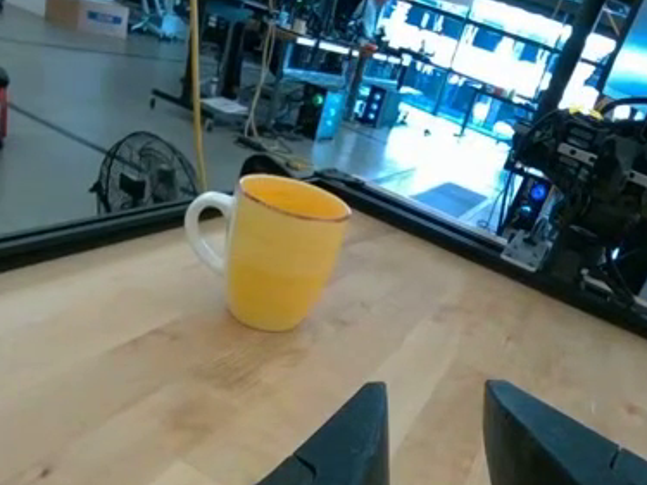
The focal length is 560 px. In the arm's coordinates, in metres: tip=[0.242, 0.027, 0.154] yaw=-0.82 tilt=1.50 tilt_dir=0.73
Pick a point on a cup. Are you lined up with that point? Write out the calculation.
Cup: pixel (285, 218)
Spot straight below the gripper: below the image
Offset right in the image ≈ -0.059 m
Offset up in the image ≈ 0.280 m
Image right, in the arm's axes = (cos(yaw), sin(yaw)) = (cos(-0.82), sin(-0.82)) = (0.682, -0.731)
Image up, in the arm's axes = (-sin(yaw), cos(yaw)) = (0.731, 0.682)
Move = offset right * image right + offset up * image up = -0.059 * (0.682, -0.731) + 0.280 * (0.731, 0.682) = (0.164, 0.234) m
Goal = tip + move = (0.242, 0.027) + (0.164, 0.234) = (0.406, 0.261) m
Length of the move = sqrt(0.164^2 + 0.234^2) = 0.286 m
Lined up (within 0.02 m)? 0.286 >= 0.02, so no
